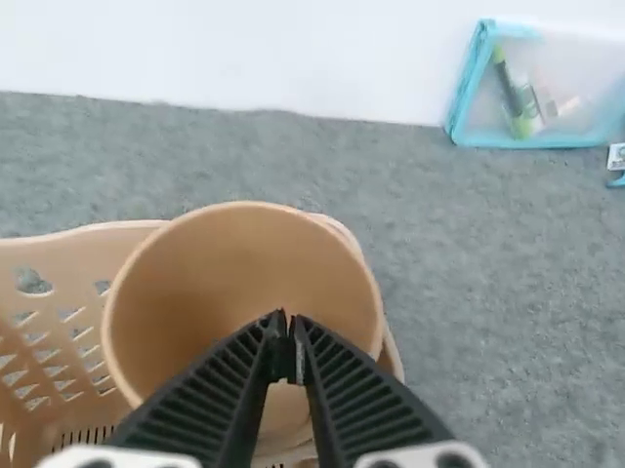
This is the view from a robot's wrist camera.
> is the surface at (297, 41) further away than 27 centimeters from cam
Yes
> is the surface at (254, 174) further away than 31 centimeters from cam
Yes
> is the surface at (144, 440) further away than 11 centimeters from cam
No
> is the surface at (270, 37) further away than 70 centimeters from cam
No
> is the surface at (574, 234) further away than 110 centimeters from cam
No
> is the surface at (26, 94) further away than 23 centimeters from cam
Yes
